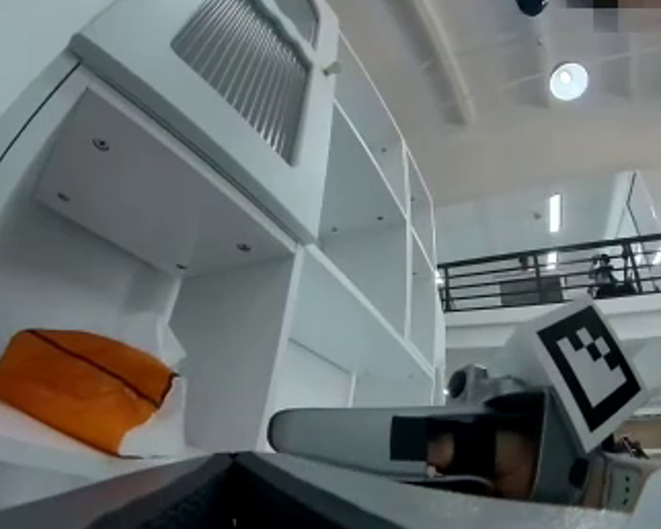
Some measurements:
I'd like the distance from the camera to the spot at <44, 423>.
~13.1 centimetres.

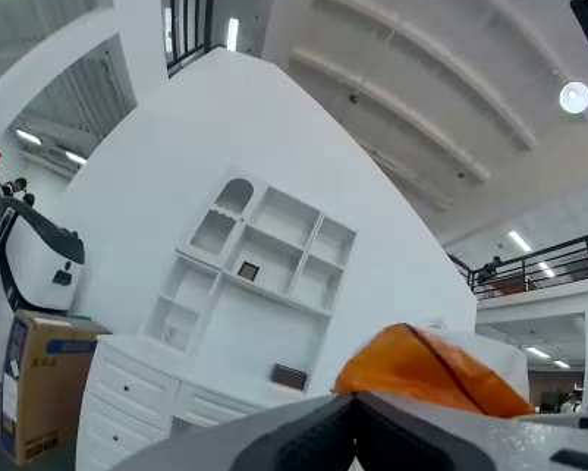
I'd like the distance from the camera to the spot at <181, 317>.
~132.7 centimetres.

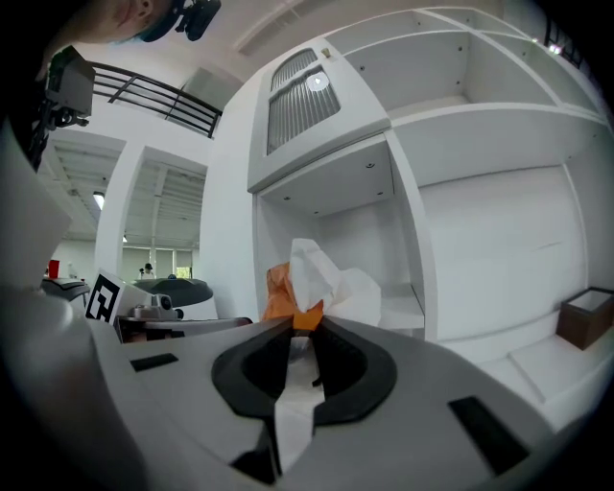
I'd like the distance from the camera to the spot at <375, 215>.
~38.0 centimetres.

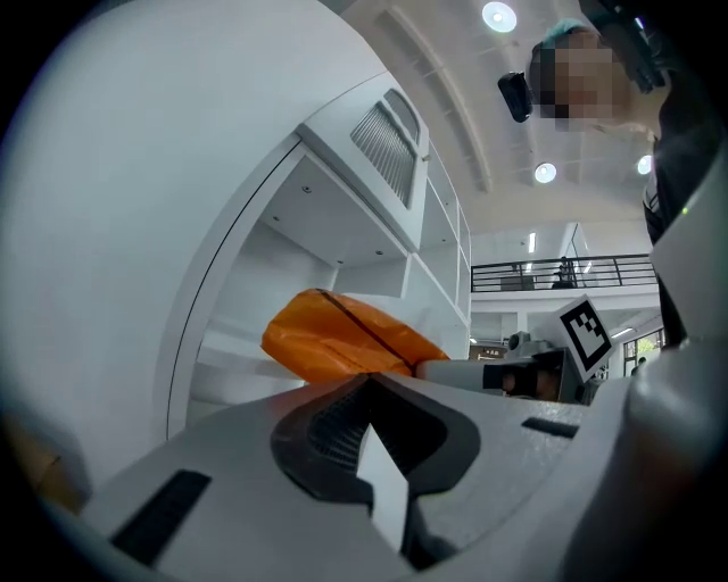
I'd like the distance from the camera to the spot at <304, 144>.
~17.0 centimetres.

